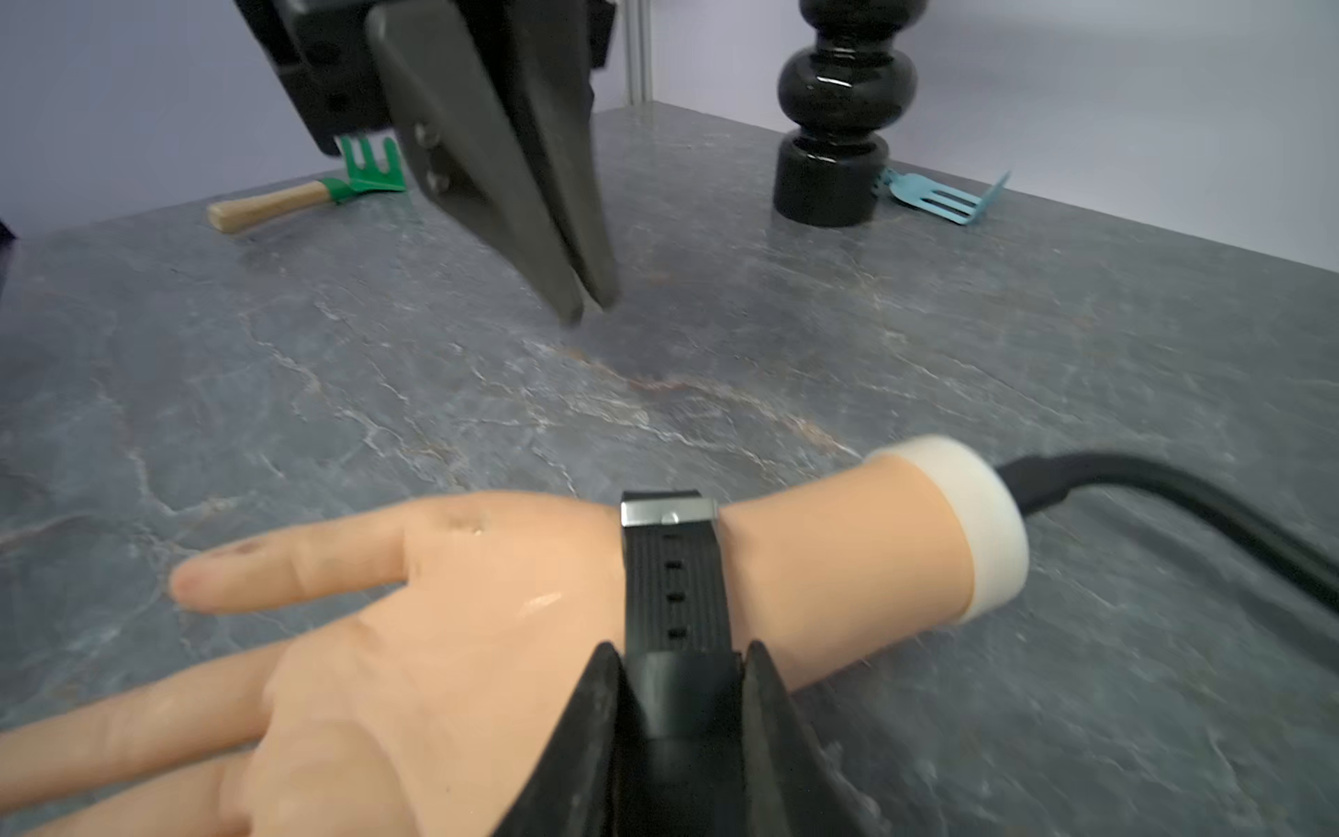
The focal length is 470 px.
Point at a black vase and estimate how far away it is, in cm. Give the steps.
Position in the image: (848, 82)
Edges: (780, 100), (899, 116)
Size in pixels = √((899 - 780)² + (116 - 100)²) = 120 px
True size ≈ 8.8 cm
Distance = focal length × true size / size in pixels = 470 × 8.8 / 120 = 34.5 cm
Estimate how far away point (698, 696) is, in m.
0.08
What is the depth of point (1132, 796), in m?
0.13
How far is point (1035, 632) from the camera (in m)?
0.16
